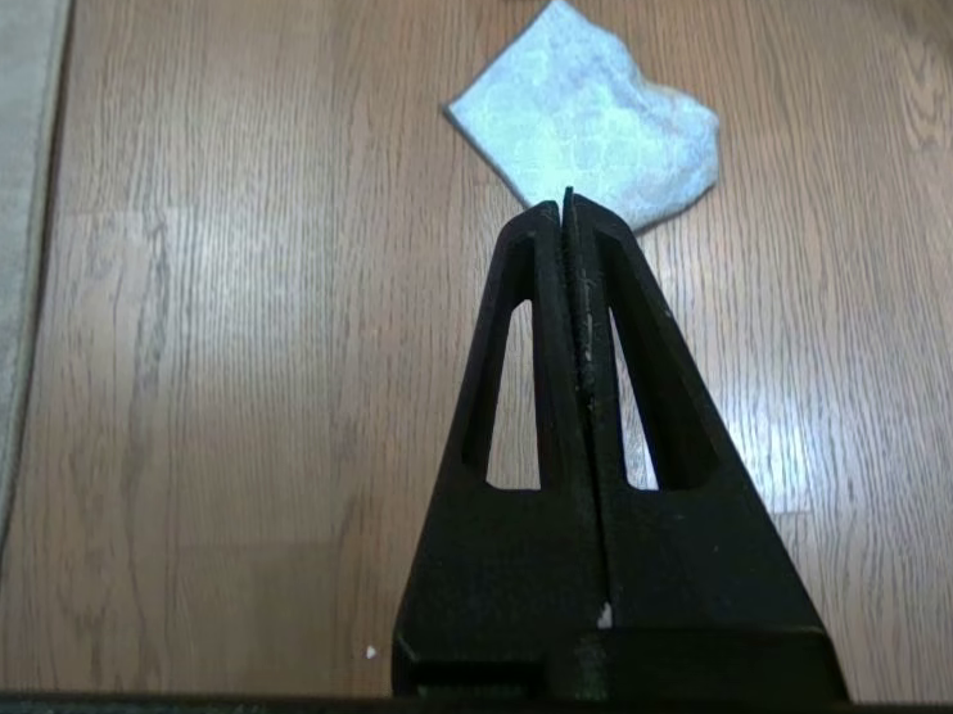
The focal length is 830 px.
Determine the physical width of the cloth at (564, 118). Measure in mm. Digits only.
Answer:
217
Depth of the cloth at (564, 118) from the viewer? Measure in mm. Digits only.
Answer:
733
